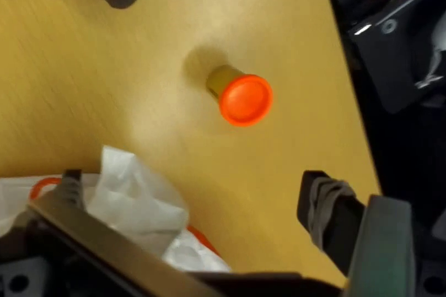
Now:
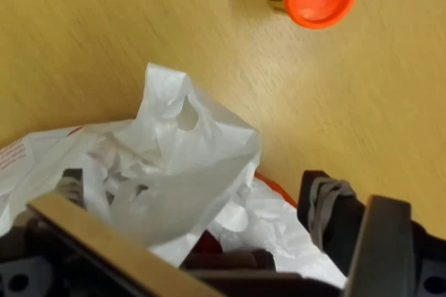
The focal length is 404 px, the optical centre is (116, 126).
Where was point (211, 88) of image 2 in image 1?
[154, 147]
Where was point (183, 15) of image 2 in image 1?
[139, 91]
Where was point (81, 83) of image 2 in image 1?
[47, 136]
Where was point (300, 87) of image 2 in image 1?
[221, 151]
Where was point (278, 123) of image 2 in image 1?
[202, 176]
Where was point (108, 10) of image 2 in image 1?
[78, 82]
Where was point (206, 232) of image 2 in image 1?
hidden
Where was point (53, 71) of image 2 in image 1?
[24, 125]
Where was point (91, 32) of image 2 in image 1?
[61, 98]
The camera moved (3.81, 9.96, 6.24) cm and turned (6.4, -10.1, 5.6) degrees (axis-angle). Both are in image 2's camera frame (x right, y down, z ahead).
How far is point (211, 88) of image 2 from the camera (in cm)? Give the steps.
In image 1: (154, 147)
Lens distortion: small
With the camera's turn undone = (154, 147) rotated by (-6.4, 10.1, -5.6) degrees = (233, 187)
Disparity in y = 187 - 88 = 99 px
Pixels from centre = 187 - 126 = 61 px
Depth = (focal length * move down - pixels from centre * move ahead) / disparity = (404 * 9.96 - 61 * 6.24) / 99 = (4023.84 - 380.64) / 99 = 3643.2 / 99 = 36.8 cm
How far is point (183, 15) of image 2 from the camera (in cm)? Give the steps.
In image 1: (139, 91)
Lens distortion: small
With the camera's turn undone = (139, 91) rotated by (-6.4, 10.1, -5.6) degrees = (210, 130)
Disparity in y = 130 - 15 = 115 px
Pixels from centre = 130 - 126 = 4 px
Depth = (focal length * move down - pixels from centre * move ahead) / disparity = (404 * 9.96 - 4 * 6.24) / 115 = (4023.84 - 24.96) / 115 = 3998.88 / 115 = 34.8 cm
